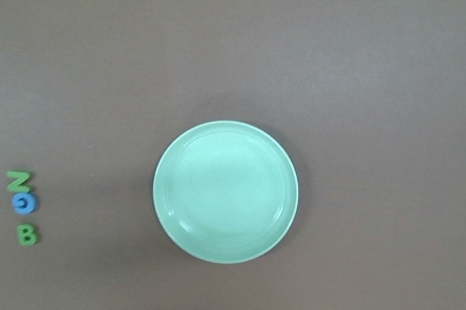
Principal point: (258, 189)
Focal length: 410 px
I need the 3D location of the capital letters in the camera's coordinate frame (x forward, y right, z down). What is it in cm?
(58.1, -34.0, 2.4)
